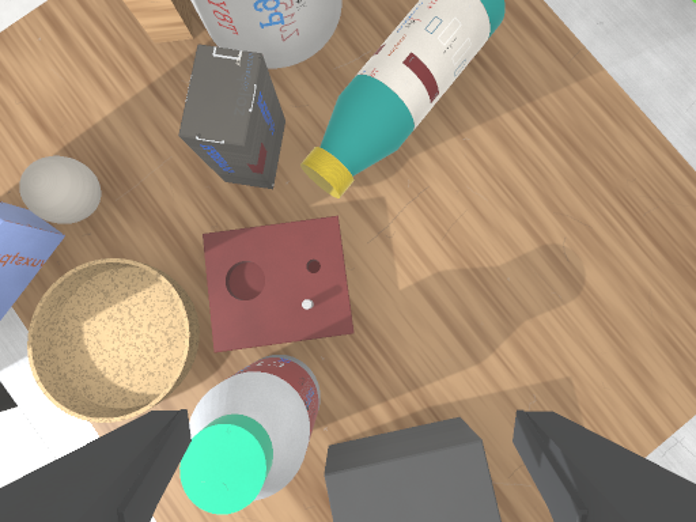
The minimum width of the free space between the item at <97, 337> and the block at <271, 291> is 1.3 cm.
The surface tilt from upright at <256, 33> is 1 deg.
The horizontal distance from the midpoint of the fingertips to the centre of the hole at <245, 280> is 7.4 cm.
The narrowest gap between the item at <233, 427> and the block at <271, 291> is 0.8 cm.
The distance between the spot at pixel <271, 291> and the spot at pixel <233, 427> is 10.1 cm.
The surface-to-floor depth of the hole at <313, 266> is 1.0 cm.
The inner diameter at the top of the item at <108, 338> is 8.8 cm.
